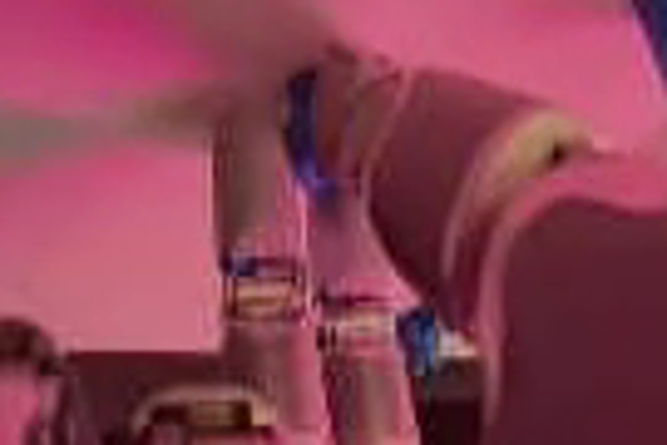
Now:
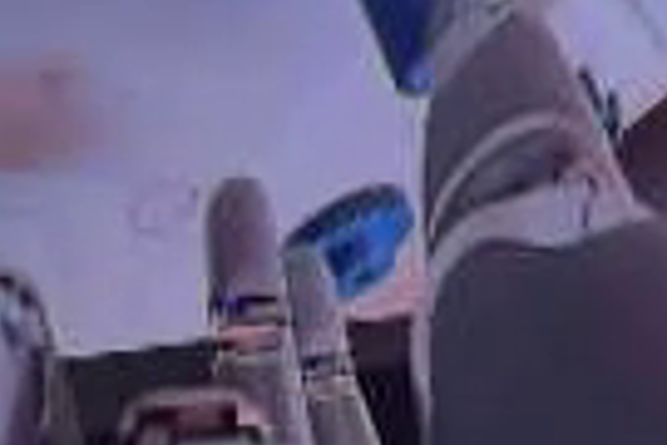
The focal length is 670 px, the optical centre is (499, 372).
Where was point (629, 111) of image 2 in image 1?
out of view
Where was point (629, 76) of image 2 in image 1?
out of view
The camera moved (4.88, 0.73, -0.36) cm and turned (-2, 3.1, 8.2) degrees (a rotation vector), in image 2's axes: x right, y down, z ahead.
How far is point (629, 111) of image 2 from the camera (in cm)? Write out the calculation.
In image 1: out of view, so can't triangulate
Depth ≈ 34.6 cm
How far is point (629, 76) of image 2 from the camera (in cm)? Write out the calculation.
In image 1: out of view, so can't triangulate
Depth ≈ 30.6 cm
